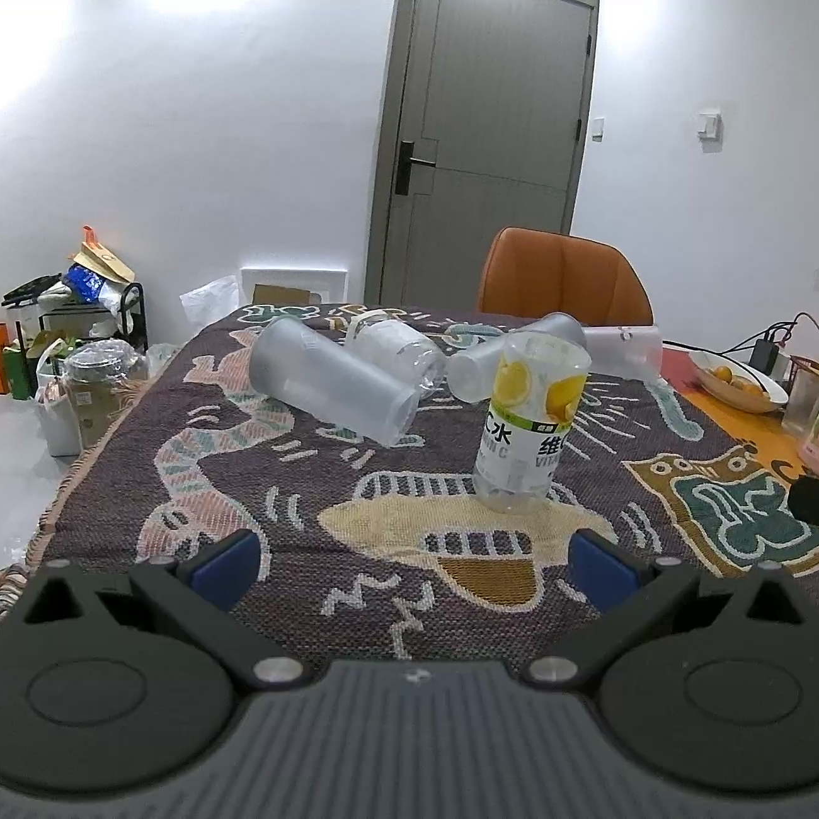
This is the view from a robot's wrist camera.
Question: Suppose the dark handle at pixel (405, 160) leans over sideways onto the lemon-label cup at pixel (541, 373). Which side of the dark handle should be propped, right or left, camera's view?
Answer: Right

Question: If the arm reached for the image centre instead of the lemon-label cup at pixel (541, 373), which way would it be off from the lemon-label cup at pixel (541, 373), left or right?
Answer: Left

